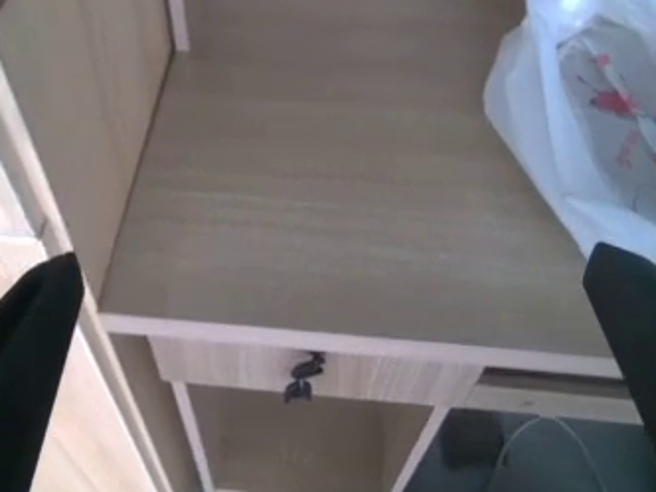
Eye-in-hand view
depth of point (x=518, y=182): 23.3 inches
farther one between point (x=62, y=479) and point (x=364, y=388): point (x=62, y=479)
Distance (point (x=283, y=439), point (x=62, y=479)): 14.0 inches
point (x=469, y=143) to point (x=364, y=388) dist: 9.4 inches
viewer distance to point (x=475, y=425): 45.9 inches
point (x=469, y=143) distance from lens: 24.3 inches
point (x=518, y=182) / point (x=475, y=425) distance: 27.2 inches
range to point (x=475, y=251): 21.3 inches
